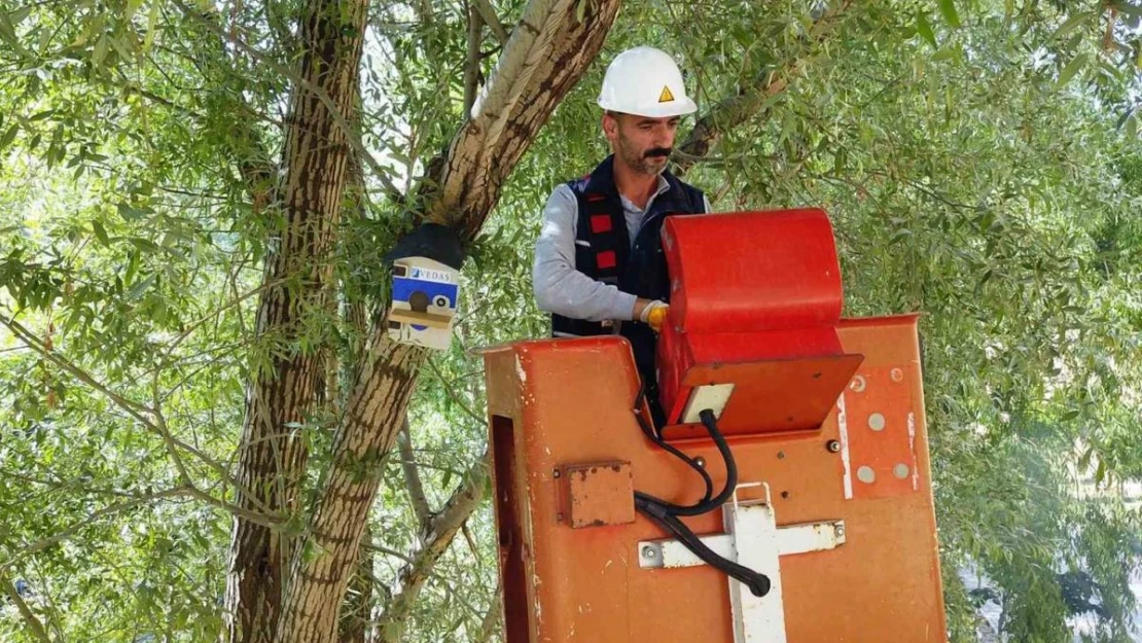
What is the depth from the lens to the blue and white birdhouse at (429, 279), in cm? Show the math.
Edge pixels: (430, 223), (415, 346)
True span across the line of sight ~ 33.7 cm
Apparent span = sqrt((430 - 415)**2 + (346 - 223)**2) = 124 px
Focal length ~ 1220 px
Distance from the camera = focal length * true span / apparent span = 1220 * 33.7 / 124 = 331.6 cm
